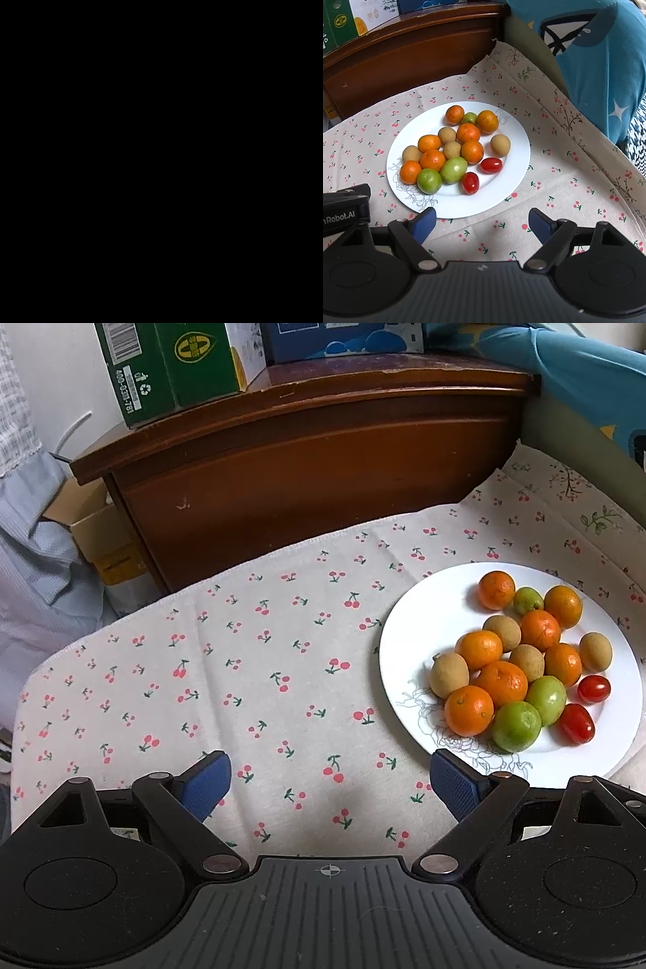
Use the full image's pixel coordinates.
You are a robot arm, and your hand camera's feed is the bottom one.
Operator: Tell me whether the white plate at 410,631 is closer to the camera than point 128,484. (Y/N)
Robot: Y.
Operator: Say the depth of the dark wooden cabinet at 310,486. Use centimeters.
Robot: 36.3 centimeters.
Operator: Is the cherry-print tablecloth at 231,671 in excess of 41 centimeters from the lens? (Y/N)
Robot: N.
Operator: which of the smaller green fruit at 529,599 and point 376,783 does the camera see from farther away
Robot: The smaller green fruit at 529,599.
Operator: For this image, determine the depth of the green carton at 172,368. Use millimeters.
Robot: 235 millimeters.
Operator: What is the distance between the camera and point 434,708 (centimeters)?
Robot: 22.5 centimeters.
